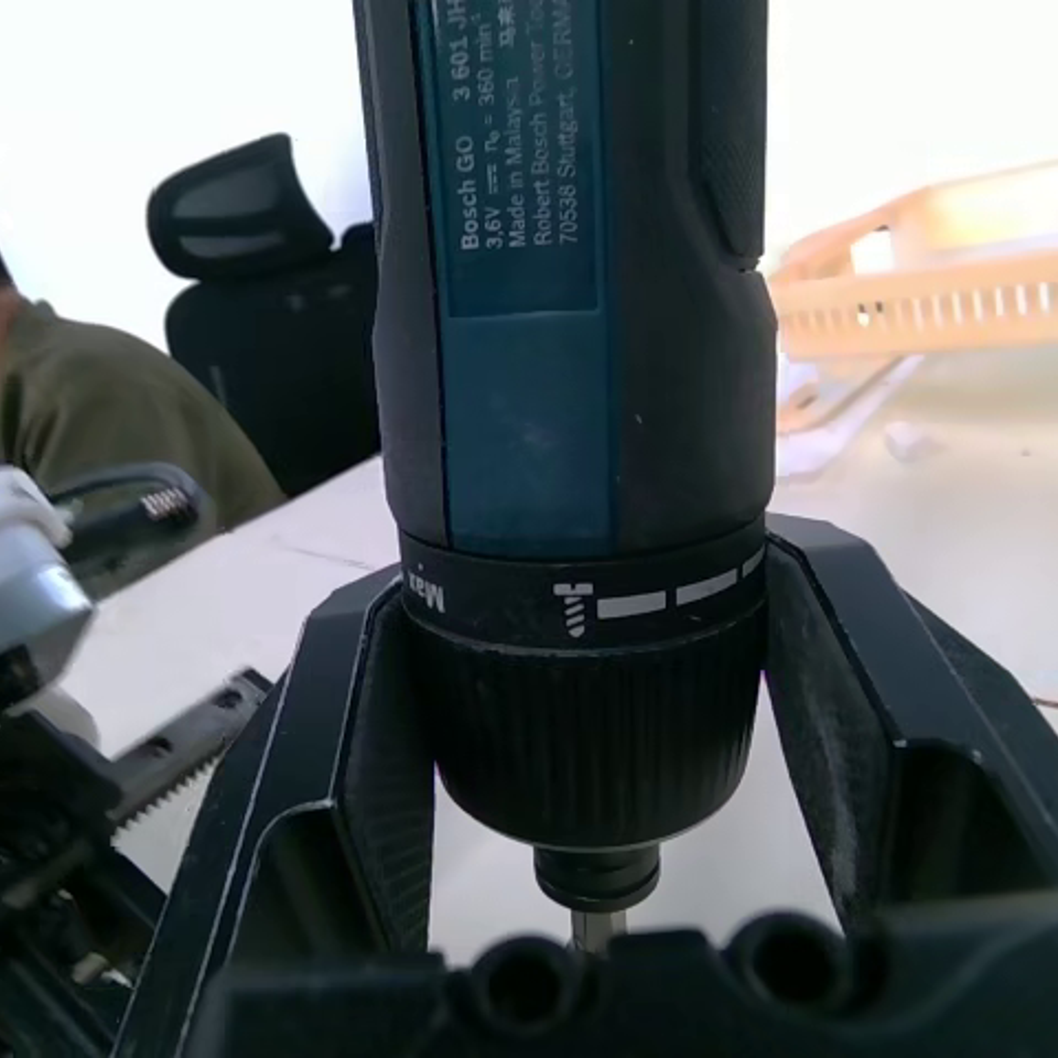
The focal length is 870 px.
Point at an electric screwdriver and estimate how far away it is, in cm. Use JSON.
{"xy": [578, 320], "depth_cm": 6.8}
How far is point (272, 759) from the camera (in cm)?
6.7
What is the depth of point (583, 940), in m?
0.102
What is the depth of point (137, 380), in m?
0.885
